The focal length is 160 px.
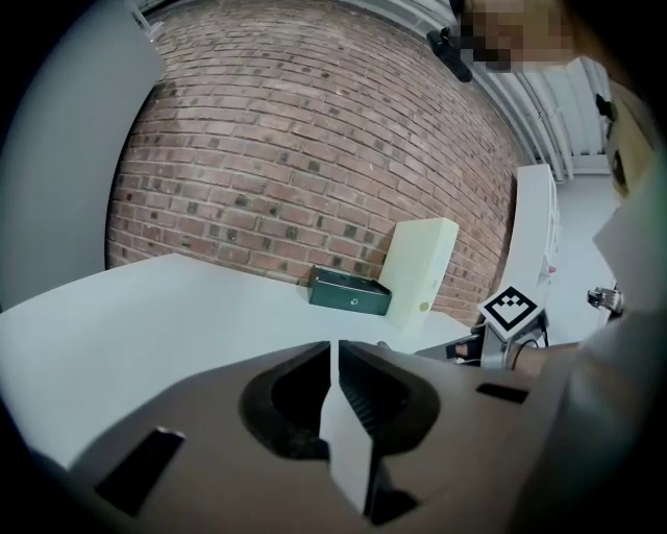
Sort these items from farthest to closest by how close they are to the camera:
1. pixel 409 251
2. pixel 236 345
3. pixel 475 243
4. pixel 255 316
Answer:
pixel 475 243 → pixel 409 251 → pixel 255 316 → pixel 236 345

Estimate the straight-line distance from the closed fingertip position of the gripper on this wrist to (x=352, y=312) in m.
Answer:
0.345

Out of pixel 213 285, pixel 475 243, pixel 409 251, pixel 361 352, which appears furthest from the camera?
pixel 475 243

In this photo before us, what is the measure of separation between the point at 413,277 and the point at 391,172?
0.411m

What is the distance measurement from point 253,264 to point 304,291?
0.649ft

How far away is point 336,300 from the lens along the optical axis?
429 millimetres

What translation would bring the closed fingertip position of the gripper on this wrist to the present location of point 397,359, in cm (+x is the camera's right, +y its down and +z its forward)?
(2.3, -0.6, -4.0)

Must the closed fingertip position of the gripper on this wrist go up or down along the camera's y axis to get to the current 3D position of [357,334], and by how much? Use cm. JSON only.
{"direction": "down", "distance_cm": 10.0}

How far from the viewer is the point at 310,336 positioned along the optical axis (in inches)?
11.01

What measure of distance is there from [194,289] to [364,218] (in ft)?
1.794

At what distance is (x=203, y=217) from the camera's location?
0.423m

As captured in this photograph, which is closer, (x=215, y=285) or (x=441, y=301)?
(x=215, y=285)

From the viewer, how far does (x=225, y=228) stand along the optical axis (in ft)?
1.477

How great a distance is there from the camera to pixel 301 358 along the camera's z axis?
0.073m

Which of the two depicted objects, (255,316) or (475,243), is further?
(475,243)

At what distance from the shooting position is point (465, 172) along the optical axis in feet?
2.017

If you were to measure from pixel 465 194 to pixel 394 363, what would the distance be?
963 millimetres

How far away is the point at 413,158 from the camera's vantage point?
0.538 metres

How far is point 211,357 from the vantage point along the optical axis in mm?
156

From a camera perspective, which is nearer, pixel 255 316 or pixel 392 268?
pixel 255 316

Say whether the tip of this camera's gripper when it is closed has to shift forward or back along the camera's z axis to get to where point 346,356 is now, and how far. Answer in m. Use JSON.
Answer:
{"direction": "back", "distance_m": 0.018}

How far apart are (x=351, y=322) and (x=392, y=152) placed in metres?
0.628

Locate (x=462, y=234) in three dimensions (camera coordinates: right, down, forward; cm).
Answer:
(66.3, -16.5, 68.3)

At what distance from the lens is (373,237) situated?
57.4 cm

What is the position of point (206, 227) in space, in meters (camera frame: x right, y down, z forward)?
(-0.429, -0.127, 0.433)

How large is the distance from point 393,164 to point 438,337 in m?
0.635

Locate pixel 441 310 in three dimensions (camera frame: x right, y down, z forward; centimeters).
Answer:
(58.7, 24.7, 75.8)
